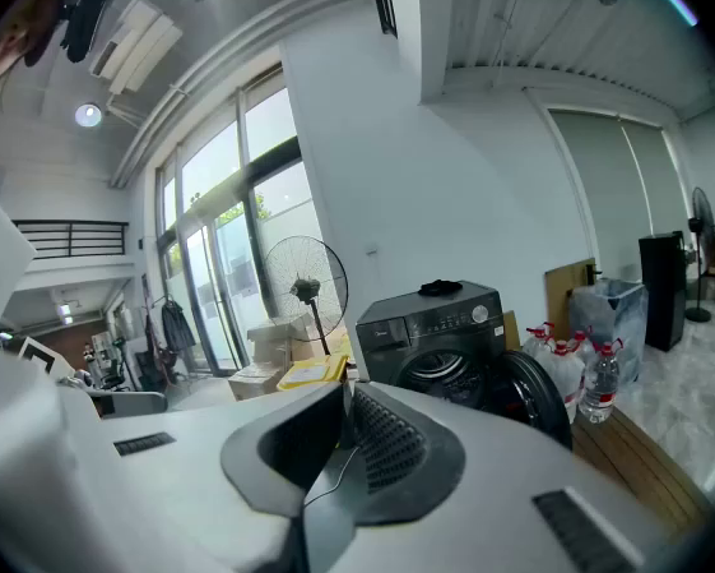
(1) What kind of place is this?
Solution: It is a bright indoor space with white walls, a high ceiling and tall windows.
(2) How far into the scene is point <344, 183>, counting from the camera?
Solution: The depth is 1.5 metres.
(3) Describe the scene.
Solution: A wide-angle view shows a bright room with white walls and tall windows, with the gripper's dark jaws in the foreground. A dark front-loading washing machine stands near the wall, with large clear bottles to its right. To its left are a standing fan, cardboard boxes and a yellow object.
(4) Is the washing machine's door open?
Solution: Yes, the round door is swung open.
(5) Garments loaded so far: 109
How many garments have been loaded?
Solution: 109 garments
